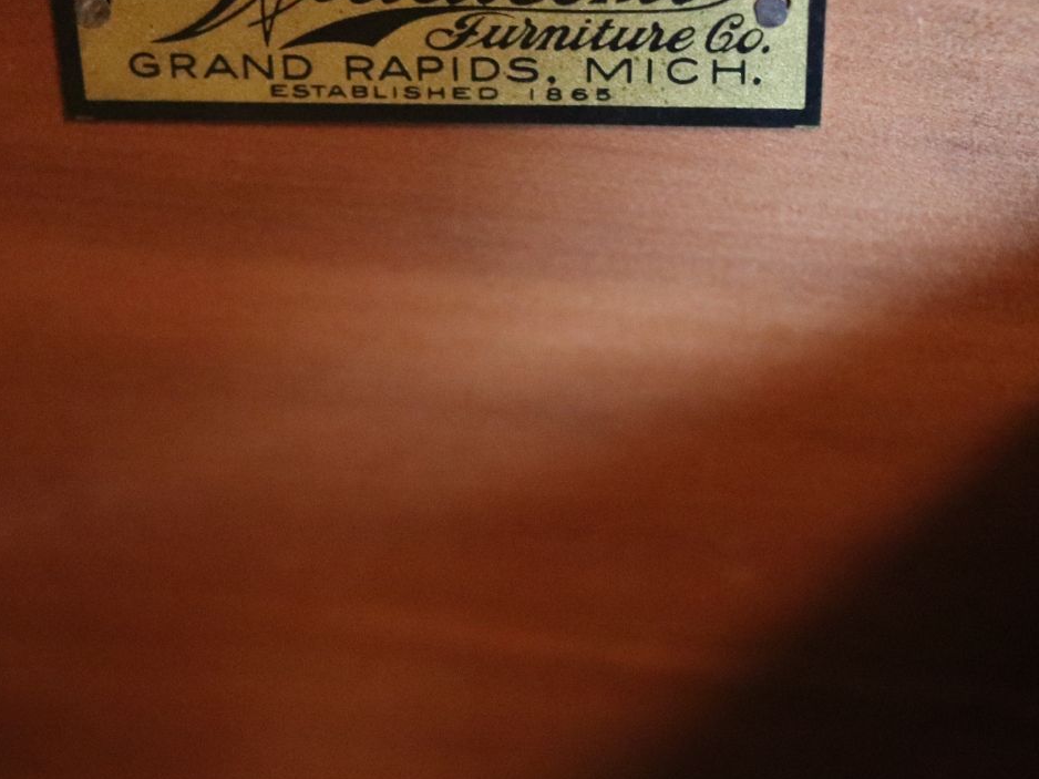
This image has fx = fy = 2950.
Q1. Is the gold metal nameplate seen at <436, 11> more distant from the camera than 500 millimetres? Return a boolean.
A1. false

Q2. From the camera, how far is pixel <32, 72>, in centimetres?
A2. around 24.8 centimetres

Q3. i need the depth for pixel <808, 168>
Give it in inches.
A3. around 9.7 inches

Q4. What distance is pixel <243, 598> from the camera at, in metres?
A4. around 0.277 metres

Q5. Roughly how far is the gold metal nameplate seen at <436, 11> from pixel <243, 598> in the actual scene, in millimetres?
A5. around 64 millimetres

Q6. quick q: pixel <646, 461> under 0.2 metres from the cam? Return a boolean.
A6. false

